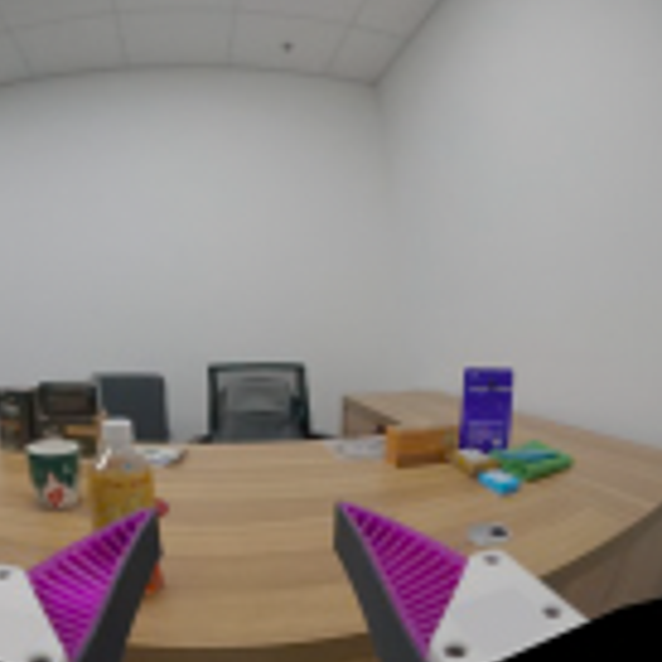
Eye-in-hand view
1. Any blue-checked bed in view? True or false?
false
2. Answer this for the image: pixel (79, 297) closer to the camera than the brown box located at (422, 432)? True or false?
false
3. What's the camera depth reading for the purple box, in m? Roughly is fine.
About 0.9 m.
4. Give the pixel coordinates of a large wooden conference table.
(248, 533)
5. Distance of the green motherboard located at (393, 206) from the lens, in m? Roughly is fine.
This photo doesn't show any green motherboard.
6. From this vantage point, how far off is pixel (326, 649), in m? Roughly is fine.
It's roughly 0.3 m from the lens.
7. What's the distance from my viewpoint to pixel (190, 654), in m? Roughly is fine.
Roughly 0.3 m.
